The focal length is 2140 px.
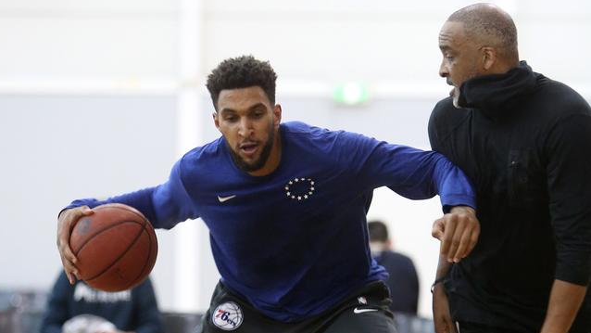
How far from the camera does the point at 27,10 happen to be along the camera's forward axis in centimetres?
2701

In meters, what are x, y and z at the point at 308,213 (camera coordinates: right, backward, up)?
(0.06, -9.54, -0.21)

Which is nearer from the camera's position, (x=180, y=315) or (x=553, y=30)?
(x=180, y=315)

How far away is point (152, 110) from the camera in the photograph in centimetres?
2672

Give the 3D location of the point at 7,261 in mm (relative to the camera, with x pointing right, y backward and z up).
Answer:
(-3544, -26418, -1164)

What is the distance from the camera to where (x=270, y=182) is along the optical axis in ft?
31.3

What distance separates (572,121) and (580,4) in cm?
1840

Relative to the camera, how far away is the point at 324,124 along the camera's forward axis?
26454 mm

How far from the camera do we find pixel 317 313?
9.66m

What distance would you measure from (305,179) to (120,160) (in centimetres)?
1716

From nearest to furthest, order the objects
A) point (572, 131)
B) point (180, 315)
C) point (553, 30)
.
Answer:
point (572, 131)
point (180, 315)
point (553, 30)

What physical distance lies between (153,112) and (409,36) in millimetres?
3325

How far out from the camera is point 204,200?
984cm

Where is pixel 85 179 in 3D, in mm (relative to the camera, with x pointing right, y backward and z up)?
(-2595, -26513, -160)

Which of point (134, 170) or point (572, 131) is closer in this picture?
point (572, 131)

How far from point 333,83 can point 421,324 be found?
34.2ft

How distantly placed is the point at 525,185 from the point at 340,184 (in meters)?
1.28

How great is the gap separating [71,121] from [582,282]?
19.0 meters

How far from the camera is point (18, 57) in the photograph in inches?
1063

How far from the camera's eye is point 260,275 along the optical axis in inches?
384

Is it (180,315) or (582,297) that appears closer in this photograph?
(582,297)

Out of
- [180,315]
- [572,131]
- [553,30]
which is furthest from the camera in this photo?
[553,30]

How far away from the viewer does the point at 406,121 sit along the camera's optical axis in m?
26.3
